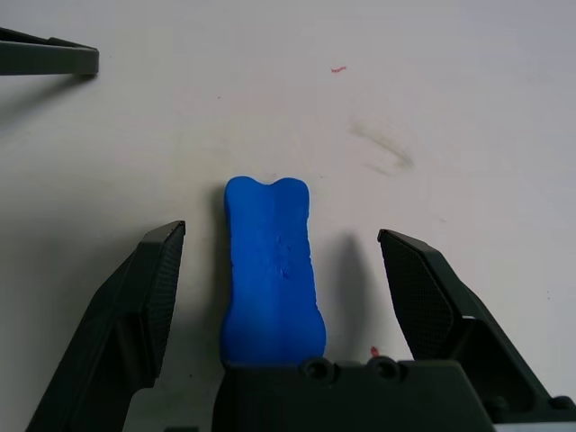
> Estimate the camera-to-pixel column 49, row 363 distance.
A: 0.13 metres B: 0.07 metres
A
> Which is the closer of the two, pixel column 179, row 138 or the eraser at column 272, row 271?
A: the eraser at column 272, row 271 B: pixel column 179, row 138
A
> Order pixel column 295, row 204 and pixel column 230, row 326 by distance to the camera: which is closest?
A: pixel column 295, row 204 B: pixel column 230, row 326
B
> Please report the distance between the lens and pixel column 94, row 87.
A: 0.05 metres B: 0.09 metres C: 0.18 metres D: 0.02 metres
C
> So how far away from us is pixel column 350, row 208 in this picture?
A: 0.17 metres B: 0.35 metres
A
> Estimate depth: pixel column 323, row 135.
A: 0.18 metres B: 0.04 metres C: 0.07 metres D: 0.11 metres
A
